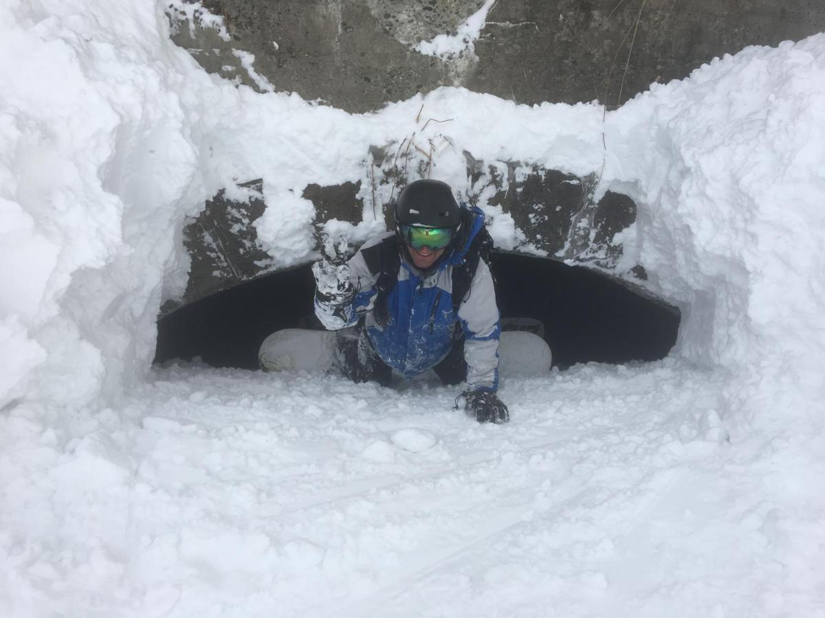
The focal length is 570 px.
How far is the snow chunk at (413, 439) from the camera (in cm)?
304.1
